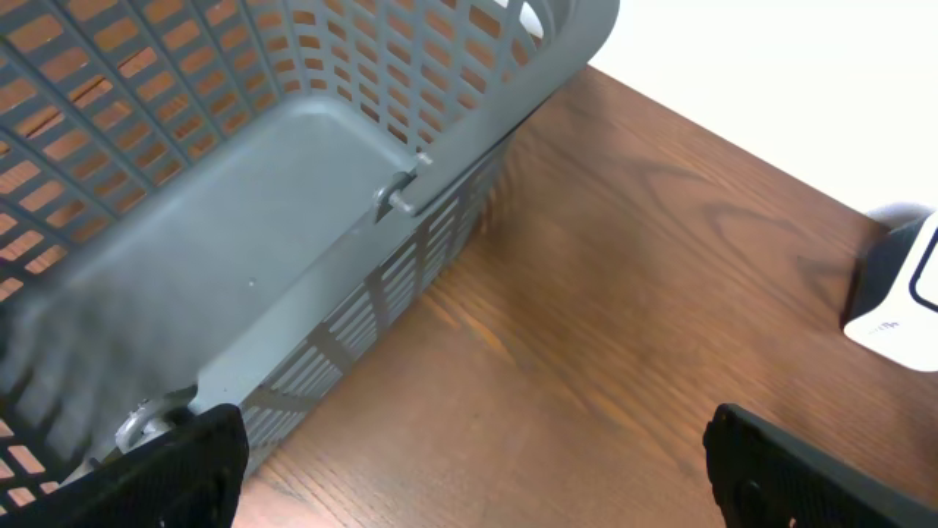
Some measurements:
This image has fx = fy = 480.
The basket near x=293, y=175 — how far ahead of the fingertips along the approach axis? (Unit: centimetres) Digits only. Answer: 36.5
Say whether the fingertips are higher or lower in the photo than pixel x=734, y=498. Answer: higher
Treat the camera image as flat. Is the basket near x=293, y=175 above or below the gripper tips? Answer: above
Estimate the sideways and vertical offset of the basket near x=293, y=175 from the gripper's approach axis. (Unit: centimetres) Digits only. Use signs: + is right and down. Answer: -16.8, 4.9
